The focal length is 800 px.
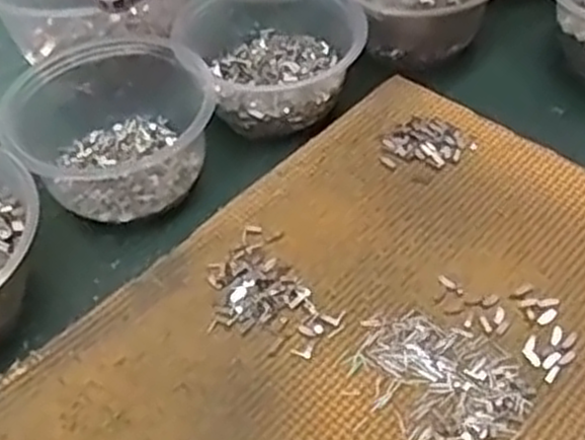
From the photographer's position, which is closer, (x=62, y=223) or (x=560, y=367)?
(x=560, y=367)

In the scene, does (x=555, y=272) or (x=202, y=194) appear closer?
(x=555, y=272)

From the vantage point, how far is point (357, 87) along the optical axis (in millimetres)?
511

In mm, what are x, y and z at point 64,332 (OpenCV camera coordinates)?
(-112, 55, 394)

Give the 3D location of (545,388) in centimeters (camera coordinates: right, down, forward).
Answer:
(11.1, 7.4, 35.2)

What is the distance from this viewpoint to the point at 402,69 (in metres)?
0.521

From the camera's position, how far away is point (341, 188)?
44.4 cm

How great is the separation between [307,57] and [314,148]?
0.078 m

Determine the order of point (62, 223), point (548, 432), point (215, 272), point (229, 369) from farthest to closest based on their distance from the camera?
point (62, 223) > point (215, 272) > point (229, 369) > point (548, 432)

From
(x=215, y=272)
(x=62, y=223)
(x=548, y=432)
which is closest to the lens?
(x=548, y=432)

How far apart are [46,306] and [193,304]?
8.1 centimetres

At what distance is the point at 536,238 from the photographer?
413 millimetres

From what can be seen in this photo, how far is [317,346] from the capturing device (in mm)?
375

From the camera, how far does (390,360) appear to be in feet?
1.206

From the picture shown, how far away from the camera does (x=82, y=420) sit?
363 mm

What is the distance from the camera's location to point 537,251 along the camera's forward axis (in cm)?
40.7

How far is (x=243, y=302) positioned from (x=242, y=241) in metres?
0.039

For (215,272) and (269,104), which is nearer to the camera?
(215,272)

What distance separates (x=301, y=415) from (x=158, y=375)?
7.2 centimetres

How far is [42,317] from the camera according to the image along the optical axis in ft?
1.348

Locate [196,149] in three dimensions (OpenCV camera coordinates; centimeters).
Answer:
(-5.5, -4.1, 46.4)

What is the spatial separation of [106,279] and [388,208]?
155mm
